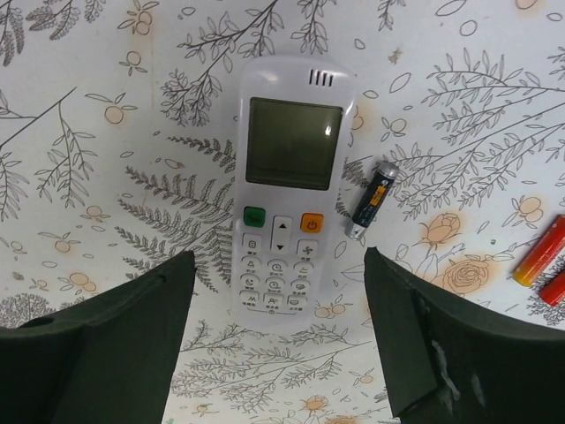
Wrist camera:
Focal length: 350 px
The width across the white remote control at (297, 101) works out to 1.8 inches.
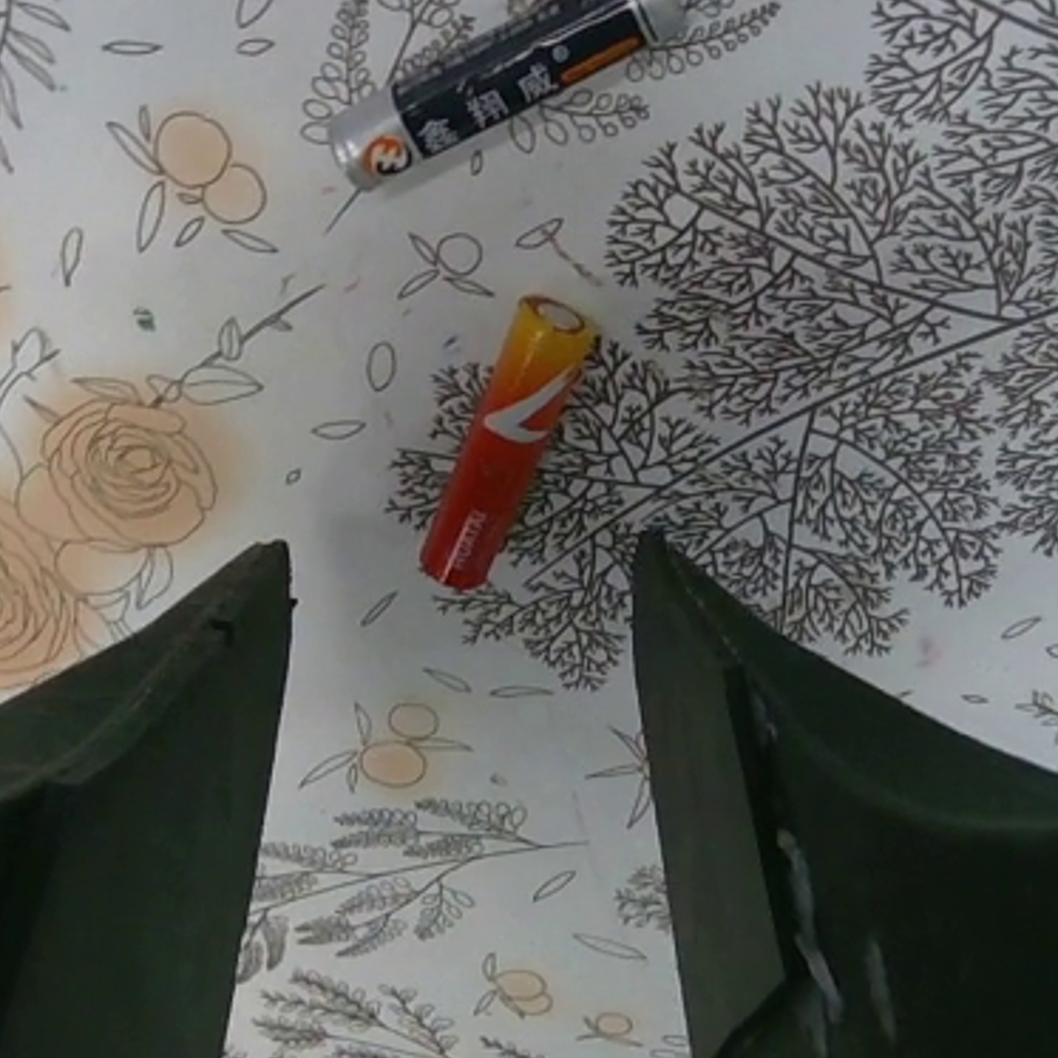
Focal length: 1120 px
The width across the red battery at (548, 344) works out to 0.4 inches.
